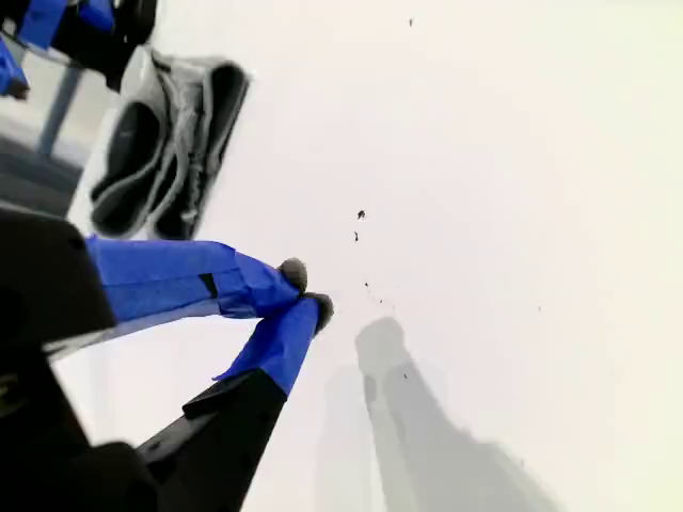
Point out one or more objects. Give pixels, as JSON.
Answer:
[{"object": "towel", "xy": [158, 148]}]

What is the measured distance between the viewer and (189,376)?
0.251 metres

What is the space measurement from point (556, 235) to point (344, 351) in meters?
0.082

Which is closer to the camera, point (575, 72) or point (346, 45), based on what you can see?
point (575, 72)

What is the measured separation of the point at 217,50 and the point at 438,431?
1.063ft

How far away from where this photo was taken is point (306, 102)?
0.238m

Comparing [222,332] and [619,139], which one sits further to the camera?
[222,332]

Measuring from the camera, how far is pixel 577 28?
0.133 m

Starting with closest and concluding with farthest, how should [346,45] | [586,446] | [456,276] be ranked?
[586,446]
[456,276]
[346,45]

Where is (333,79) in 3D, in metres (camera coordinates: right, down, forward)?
(-0.006, -0.082, 0.225)

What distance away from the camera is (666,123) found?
10.9 cm

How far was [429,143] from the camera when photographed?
0.164 m

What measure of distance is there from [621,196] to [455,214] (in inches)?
1.84

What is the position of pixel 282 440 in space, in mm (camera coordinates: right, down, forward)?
(-24, 70, 184)

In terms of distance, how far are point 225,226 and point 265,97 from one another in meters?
0.077

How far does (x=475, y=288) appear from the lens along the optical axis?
0.443ft

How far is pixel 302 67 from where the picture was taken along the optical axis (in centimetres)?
25.2

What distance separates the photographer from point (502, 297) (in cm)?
12.8
